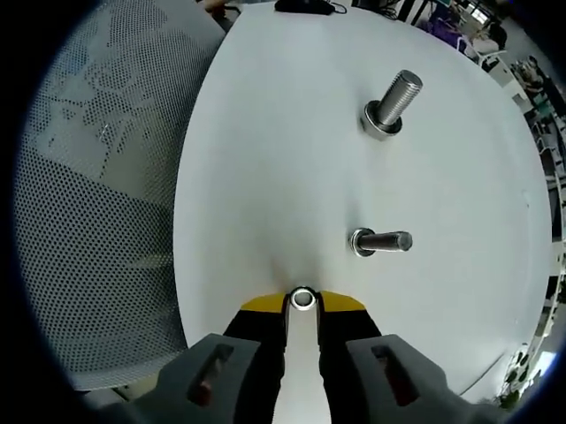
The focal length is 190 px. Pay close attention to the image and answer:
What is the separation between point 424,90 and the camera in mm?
168

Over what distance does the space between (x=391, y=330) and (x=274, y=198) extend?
15.2 centimetres

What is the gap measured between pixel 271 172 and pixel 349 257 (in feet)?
0.287

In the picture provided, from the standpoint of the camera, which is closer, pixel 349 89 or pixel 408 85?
pixel 408 85

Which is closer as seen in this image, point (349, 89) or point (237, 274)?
point (237, 274)

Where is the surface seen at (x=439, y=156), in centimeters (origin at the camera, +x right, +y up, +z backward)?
(15.5, 5.8, -15.0)

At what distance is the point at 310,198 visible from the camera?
0.138 meters

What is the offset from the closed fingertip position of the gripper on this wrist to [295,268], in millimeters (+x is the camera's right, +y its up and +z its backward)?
(-11, 14, -2)

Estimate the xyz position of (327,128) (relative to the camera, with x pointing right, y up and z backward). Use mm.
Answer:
(28, 71, -148)

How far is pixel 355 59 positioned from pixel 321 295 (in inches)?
10.14

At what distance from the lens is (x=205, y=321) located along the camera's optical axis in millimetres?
120

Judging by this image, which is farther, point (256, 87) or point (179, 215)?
point (256, 87)

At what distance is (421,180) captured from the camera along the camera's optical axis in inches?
5.68

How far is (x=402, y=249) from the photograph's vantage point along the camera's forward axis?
73 mm

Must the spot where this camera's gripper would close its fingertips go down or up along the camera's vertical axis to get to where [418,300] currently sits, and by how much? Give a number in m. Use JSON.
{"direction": "down", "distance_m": 0.026}

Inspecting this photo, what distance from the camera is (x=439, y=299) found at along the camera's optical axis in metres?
0.127

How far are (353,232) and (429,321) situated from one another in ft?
0.424

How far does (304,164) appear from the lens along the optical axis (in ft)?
0.467

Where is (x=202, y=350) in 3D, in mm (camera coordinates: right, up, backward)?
(-34, -50, -47)

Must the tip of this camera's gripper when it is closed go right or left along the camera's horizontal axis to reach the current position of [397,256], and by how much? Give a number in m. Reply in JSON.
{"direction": "right", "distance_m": 0.072}

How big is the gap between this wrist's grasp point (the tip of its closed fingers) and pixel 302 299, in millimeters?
13

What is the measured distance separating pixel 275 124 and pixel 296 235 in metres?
0.094

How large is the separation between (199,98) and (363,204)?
193 mm

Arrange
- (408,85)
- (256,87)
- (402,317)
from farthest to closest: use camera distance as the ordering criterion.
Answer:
(256,87), (402,317), (408,85)

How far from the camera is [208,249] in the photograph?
12.9cm

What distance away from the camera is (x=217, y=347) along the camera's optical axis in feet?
0.165

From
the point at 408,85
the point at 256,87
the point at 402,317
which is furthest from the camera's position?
the point at 256,87
